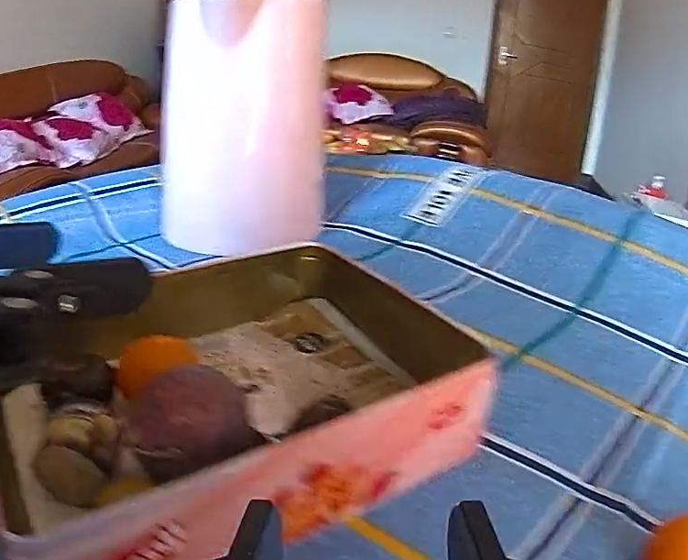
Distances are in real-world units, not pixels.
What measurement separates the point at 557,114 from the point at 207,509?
4.506 meters

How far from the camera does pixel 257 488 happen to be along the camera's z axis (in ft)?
0.542

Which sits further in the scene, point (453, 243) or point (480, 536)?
point (453, 243)

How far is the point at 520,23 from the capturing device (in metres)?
3.868

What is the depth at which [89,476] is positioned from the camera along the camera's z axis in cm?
18.1

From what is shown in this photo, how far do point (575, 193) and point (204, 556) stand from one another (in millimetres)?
403

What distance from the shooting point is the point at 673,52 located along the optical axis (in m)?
2.615

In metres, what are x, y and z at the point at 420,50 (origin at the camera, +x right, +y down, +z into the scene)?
(0.562, -1.760, 4.019)

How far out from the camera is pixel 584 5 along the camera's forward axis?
371.3 cm

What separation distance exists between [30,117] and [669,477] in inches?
115.78

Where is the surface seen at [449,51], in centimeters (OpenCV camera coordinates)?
(77.4, -176.0, 400.0)

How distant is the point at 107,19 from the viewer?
346.8cm

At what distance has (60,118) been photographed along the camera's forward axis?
7.940 ft

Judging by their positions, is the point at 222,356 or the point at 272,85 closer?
the point at 222,356

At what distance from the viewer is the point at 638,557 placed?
17.7cm

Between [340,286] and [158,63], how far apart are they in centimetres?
450.5

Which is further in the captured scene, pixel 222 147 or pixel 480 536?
pixel 222 147

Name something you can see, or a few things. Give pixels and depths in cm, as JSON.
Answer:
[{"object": "pink metal tin", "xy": [217, 527], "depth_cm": 16.1}, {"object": "tall pink kettle", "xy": [245, 115], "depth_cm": 39.7}]
